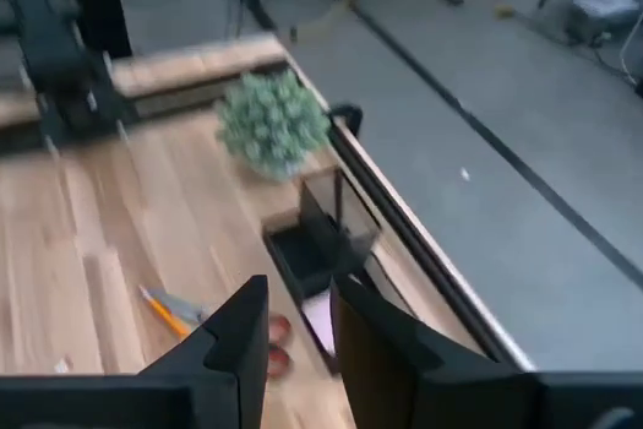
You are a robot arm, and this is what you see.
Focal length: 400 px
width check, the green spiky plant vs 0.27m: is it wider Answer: Nope
